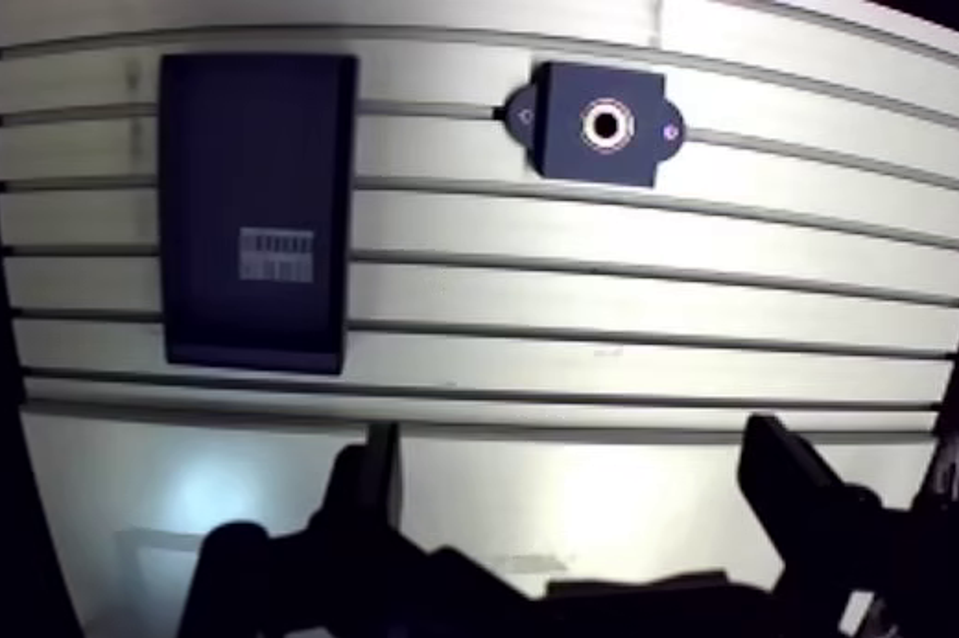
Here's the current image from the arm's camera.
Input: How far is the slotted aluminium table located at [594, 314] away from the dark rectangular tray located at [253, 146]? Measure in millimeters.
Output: 259 mm
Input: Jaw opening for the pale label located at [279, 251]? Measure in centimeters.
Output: 3.5 cm
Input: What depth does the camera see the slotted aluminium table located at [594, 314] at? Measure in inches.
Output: 19.4 in
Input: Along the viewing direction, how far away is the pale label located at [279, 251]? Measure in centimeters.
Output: 46.1 cm
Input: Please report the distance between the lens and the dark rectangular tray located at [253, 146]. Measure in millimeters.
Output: 433 mm
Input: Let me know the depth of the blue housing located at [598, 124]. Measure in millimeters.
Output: 427 mm
